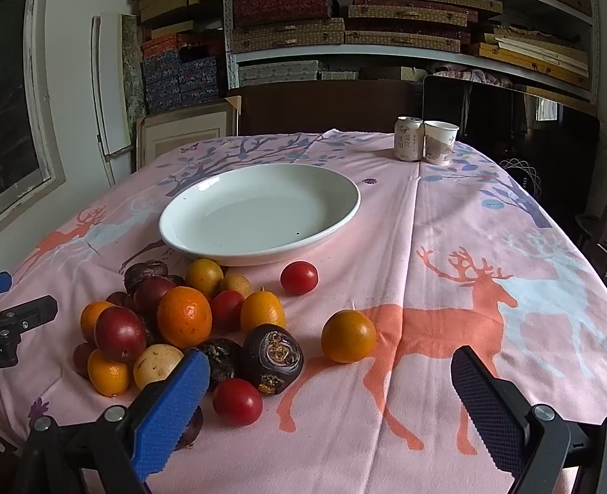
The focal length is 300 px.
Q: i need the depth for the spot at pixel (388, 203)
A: about 0.417m
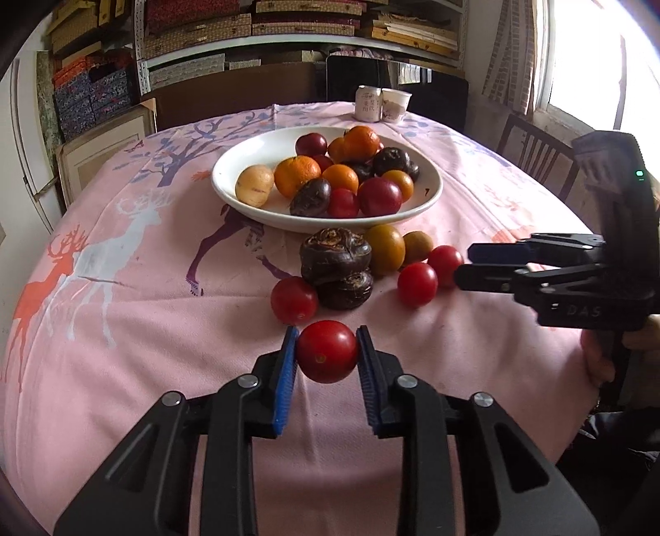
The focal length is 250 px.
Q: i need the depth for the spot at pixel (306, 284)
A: about 0.154m
